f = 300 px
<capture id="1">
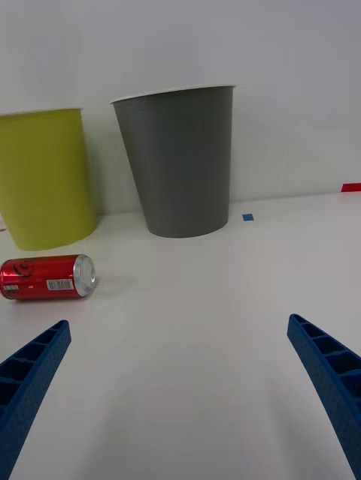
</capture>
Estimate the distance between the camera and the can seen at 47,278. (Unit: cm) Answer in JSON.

{"answer_cm": 34.4}

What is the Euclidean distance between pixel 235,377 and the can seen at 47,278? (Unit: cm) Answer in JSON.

{"answer_cm": 23.7}

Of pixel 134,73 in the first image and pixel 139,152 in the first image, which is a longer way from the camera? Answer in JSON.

{"answer": "pixel 134,73 in the first image"}

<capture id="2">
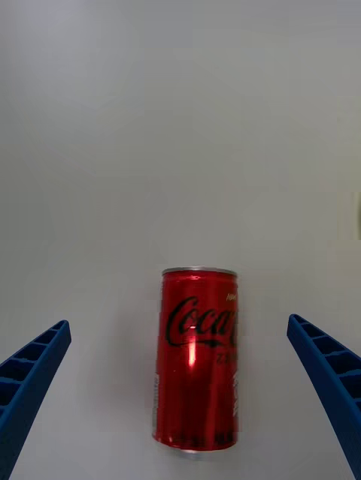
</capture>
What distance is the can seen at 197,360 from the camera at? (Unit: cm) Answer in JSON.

{"answer_cm": 16.7}

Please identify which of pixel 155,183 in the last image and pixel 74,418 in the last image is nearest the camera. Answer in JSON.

{"answer": "pixel 74,418 in the last image"}

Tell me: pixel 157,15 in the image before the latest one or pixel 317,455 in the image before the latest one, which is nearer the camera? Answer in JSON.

{"answer": "pixel 317,455 in the image before the latest one"}

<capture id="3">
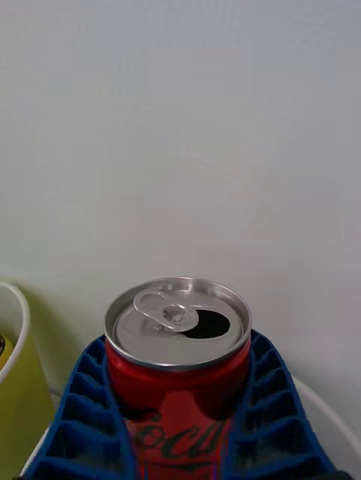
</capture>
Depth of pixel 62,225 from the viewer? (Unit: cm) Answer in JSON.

{"answer_cm": 22.6}

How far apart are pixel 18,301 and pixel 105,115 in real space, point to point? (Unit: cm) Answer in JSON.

{"answer_cm": 22.3}

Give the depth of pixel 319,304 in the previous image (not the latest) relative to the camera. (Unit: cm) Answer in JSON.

{"answer_cm": 23.8}

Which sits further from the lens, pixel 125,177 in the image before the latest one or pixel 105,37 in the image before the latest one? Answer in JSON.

{"answer": "pixel 105,37 in the image before the latest one"}

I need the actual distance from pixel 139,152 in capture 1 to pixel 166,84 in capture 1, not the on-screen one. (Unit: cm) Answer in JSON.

{"answer_cm": 20.5}

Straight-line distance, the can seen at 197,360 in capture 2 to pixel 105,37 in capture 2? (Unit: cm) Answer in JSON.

{"answer_cm": 30.6}

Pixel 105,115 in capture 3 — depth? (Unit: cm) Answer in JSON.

{"answer_cm": 17.0}

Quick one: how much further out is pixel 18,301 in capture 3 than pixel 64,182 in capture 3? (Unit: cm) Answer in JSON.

{"answer_cm": 9.6}

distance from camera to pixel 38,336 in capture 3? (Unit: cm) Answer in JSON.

{"answer_cm": 34.7}

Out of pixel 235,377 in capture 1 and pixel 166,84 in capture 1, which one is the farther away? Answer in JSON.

{"answer": "pixel 166,84 in capture 1"}

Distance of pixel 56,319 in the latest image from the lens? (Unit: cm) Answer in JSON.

{"answer_cm": 31.4}

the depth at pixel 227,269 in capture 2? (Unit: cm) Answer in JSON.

{"answer_cm": 23.7}

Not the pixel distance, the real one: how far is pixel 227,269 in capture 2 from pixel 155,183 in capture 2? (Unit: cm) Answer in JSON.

{"answer_cm": 9.4}

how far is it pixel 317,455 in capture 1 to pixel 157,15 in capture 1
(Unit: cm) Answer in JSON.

{"answer_cm": 64.9}

